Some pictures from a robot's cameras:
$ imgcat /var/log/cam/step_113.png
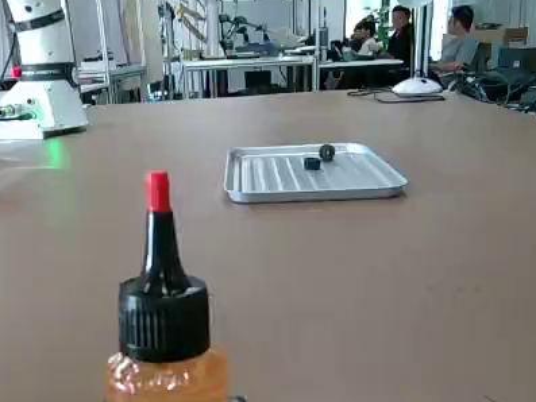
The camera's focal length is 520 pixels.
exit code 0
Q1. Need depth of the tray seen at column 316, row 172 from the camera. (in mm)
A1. 667mm.

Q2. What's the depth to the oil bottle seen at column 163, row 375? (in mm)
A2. 111mm.

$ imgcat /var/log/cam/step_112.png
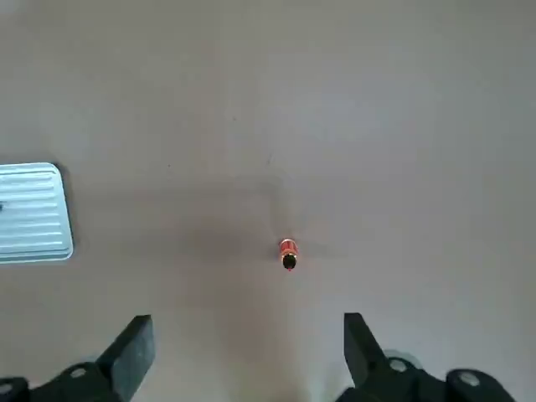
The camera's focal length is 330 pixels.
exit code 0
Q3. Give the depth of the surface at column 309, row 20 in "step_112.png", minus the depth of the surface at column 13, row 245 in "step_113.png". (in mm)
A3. 121mm.

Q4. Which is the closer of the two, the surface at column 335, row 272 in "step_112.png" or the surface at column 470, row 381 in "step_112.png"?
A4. The surface at column 470, row 381 in "step_112.png".

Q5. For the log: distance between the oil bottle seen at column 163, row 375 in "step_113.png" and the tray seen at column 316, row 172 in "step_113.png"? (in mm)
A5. 566mm.

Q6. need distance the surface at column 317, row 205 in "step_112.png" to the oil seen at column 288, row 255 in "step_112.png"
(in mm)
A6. 122mm.

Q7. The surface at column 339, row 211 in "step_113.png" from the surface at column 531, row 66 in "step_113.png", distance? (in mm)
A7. 1215mm.

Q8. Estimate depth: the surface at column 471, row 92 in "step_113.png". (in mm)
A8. 1466mm.

